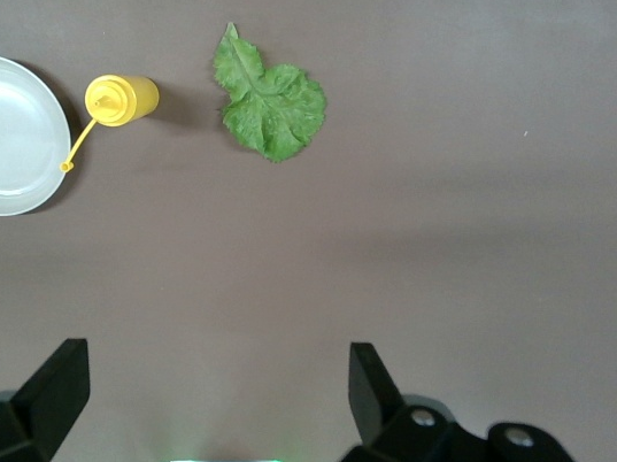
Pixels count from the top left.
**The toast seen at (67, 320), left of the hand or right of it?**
Toast not visible

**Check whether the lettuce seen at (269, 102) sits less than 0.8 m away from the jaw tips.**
Yes

